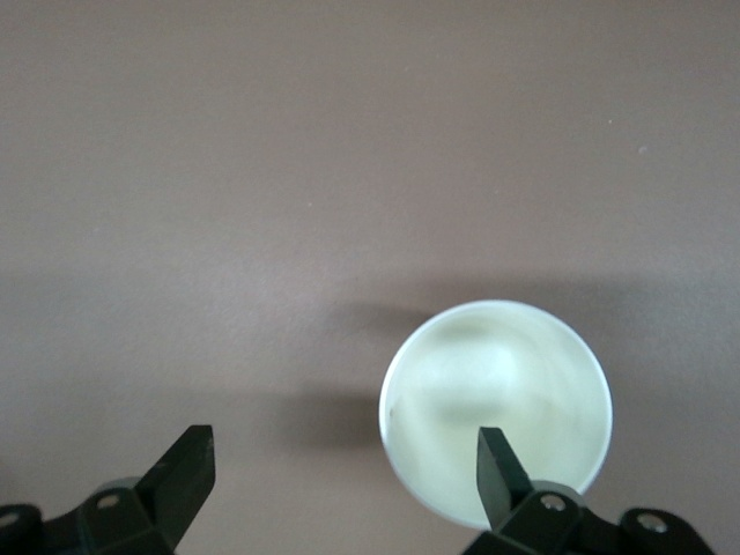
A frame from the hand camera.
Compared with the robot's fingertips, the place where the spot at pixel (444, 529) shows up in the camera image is lower.
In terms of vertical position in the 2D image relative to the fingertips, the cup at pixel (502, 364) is further up.
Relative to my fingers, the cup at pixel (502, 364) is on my right.
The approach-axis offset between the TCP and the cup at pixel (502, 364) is 6.3 centimetres.
